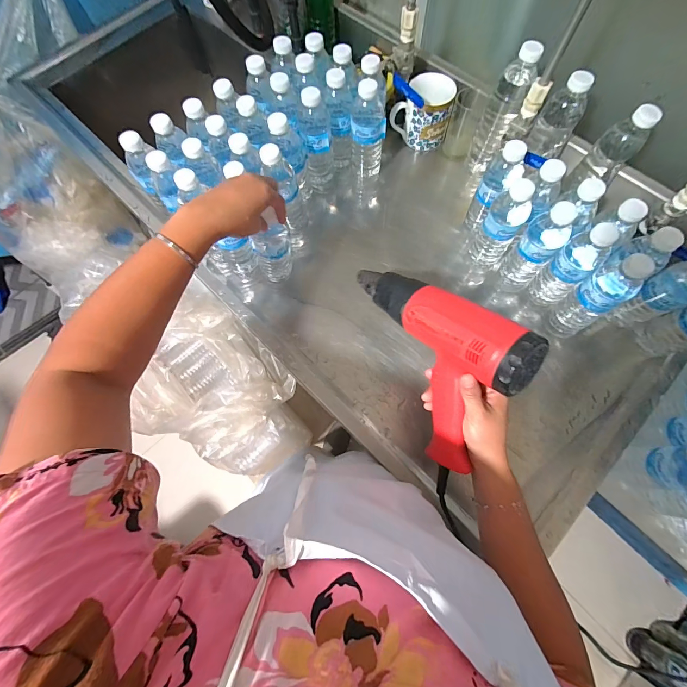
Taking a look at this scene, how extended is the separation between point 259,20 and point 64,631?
3.683 ft

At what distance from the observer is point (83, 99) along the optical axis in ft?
2.971

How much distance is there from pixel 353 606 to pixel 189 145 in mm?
616

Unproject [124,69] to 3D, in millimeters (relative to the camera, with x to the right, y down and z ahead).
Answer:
(-608, -761, 926)

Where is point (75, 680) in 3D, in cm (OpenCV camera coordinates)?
(-10.2, 12.9, 12.7)

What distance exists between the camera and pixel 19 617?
137mm

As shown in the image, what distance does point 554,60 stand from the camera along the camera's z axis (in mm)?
453

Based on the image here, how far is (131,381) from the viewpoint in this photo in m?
0.345

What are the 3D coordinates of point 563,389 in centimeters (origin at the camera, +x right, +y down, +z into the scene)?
(35.7, 7.5, 54.2)

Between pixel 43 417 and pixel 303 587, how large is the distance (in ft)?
0.737

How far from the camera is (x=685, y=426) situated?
0.446 meters

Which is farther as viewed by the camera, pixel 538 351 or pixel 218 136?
pixel 218 136

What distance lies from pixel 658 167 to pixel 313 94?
25.34 inches

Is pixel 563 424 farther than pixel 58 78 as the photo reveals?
No

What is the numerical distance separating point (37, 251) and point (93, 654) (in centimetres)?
155.6

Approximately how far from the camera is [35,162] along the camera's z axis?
3.438 ft

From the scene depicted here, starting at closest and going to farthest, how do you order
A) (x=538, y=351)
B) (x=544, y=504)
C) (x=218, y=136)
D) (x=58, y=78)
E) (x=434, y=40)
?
(x=538, y=351) → (x=544, y=504) → (x=218, y=136) → (x=434, y=40) → (x=58, y=78)

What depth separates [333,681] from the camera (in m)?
0.159

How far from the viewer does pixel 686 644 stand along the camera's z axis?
3.322 ft

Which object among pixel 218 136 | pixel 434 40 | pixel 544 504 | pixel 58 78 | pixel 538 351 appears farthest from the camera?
pixel 58 78

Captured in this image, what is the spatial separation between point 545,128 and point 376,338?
1.396ft

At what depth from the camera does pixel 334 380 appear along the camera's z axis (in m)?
0.559

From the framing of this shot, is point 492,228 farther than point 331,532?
Yes
